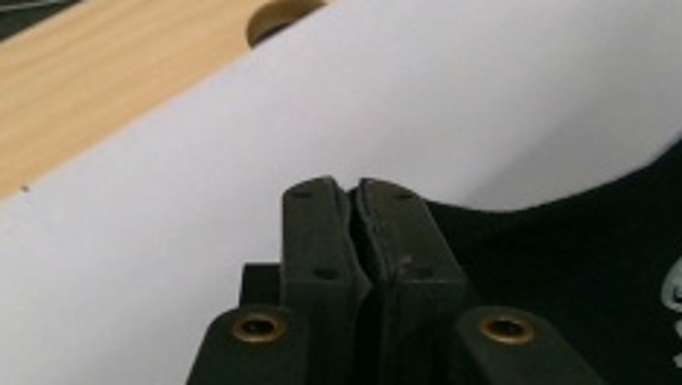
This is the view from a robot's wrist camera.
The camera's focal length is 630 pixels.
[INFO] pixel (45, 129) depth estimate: 27.9cm
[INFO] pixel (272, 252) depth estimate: 22.9cm
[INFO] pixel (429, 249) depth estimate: 9.0cm
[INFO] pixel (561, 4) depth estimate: 30.4cm
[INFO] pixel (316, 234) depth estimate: 9.3cm
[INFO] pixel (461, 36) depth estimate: 28.9cm
